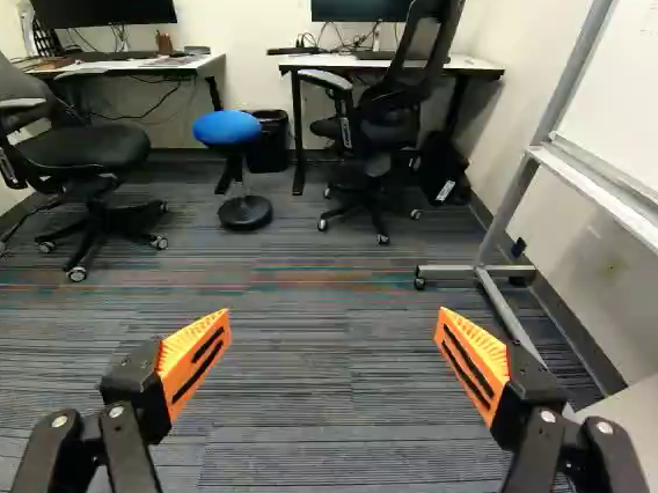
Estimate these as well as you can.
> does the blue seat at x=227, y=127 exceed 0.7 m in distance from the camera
yes
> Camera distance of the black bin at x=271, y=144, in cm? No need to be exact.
about 215 cm
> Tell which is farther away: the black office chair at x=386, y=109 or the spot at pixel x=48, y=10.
the spot at pixel x=48, y=10
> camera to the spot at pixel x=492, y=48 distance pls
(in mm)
about 1678 mm
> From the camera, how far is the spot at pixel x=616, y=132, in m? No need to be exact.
about 0.66 m
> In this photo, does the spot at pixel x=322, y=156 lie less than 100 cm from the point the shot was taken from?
no
